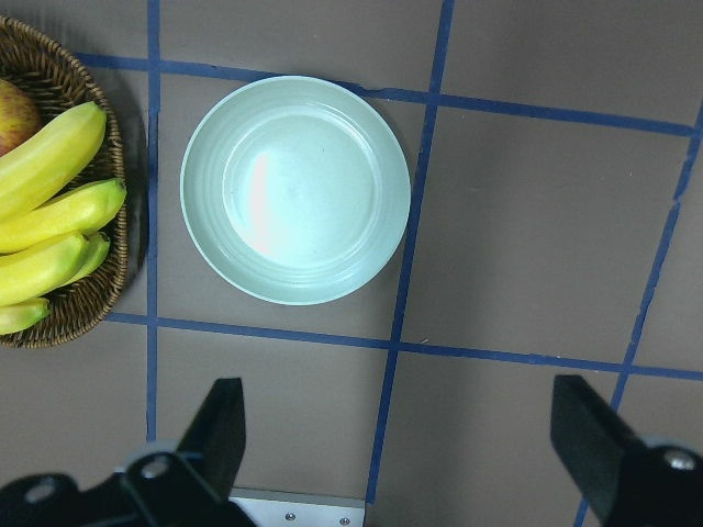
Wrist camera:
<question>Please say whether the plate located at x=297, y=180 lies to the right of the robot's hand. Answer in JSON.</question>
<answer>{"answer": false}</answer>
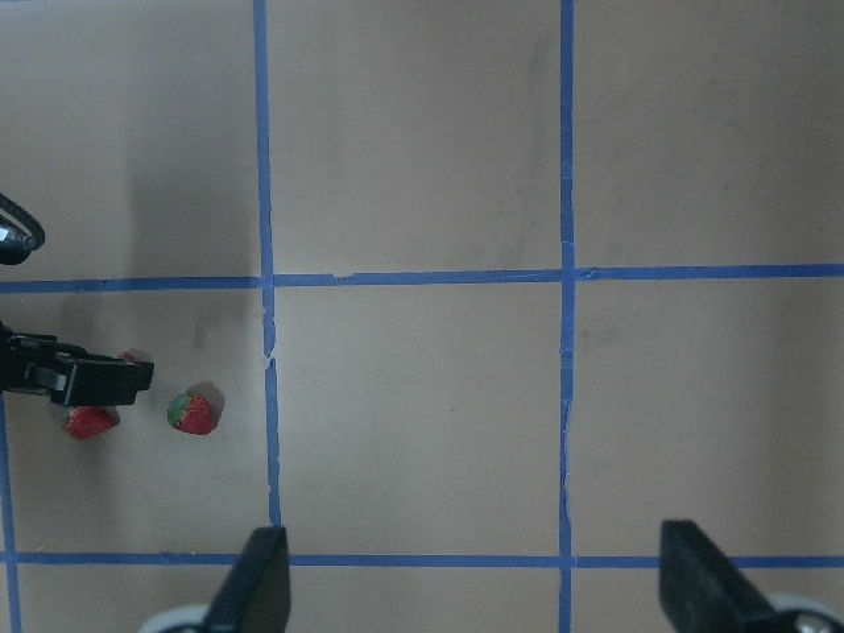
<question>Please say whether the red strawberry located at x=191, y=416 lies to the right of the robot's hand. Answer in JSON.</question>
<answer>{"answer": false}</answer>
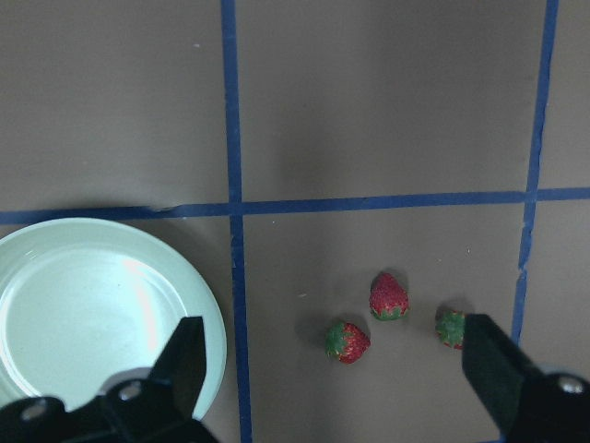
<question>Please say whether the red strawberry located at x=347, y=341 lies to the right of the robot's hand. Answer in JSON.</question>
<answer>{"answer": true}</answer>
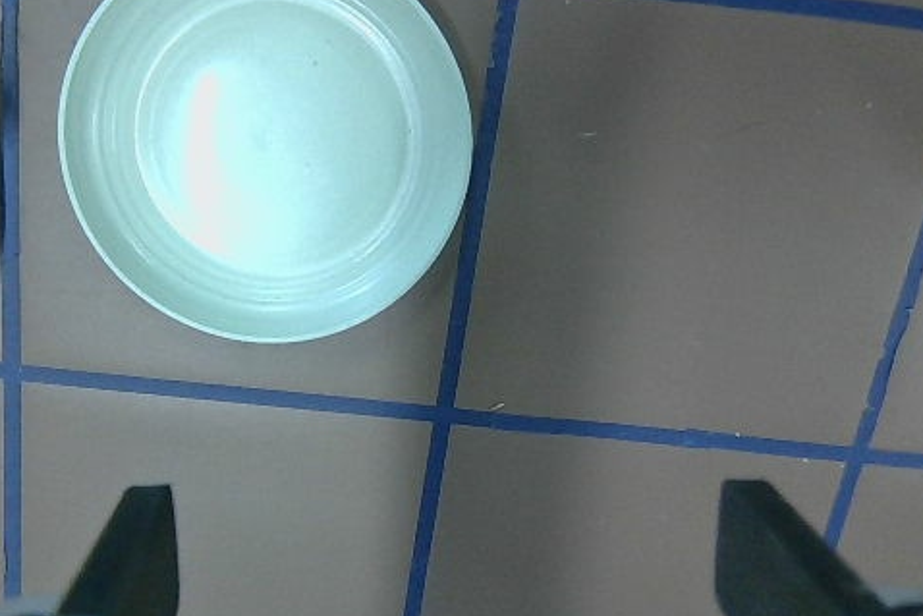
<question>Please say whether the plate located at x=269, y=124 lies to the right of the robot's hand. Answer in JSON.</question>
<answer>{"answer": false}</answer>
